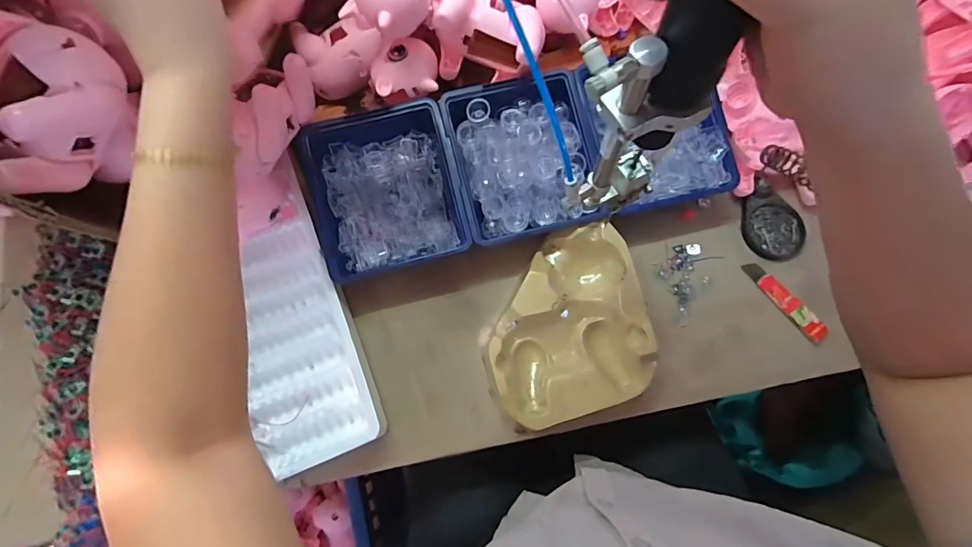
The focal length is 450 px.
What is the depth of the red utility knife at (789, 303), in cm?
48.6
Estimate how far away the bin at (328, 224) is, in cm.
46.7
